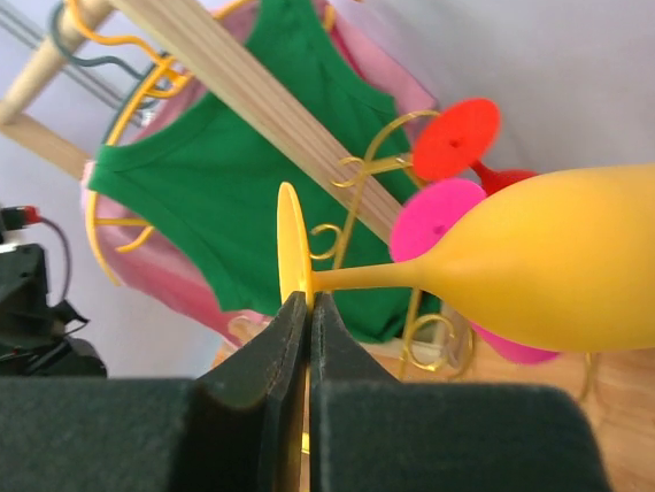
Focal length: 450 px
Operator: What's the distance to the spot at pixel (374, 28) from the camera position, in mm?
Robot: 511mm.
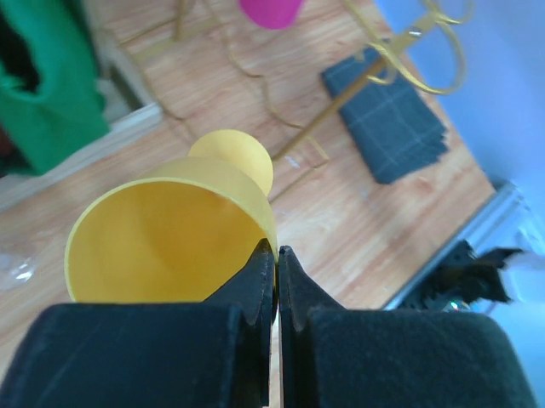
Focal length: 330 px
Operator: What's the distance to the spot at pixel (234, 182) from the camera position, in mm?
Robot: 137mm.
